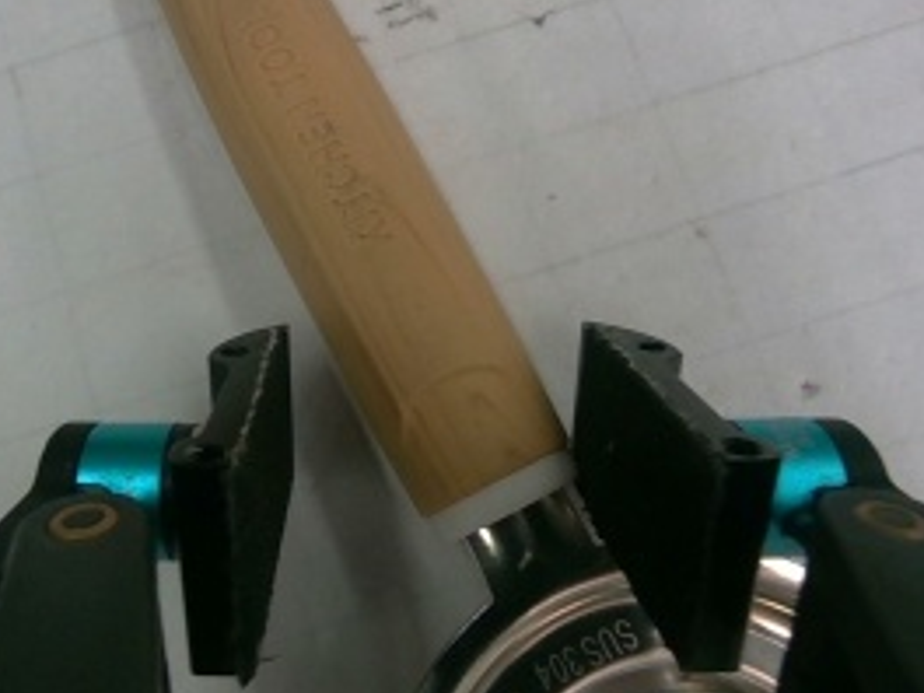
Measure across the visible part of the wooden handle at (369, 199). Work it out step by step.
True size ≈ 2.2 cm
Endpoints: (279, 248), (427, 169)
Apparent size = sqrt((427 - 279)^2 + (248 - 169)^2) = 168 px
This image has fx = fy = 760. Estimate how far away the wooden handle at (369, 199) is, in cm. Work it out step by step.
Distance from the camera = focal length * true size / apparent size = 760 * 2.2 / 168 = 10.0 cm
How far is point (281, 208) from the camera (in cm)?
9.8
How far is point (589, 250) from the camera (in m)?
0.113
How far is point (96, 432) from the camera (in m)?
0.080
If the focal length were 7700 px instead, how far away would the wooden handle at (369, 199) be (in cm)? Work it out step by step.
Distance from the camera = focal length * true size / apparent size = 7700 * 2.2 / 168 = 100.8 cm
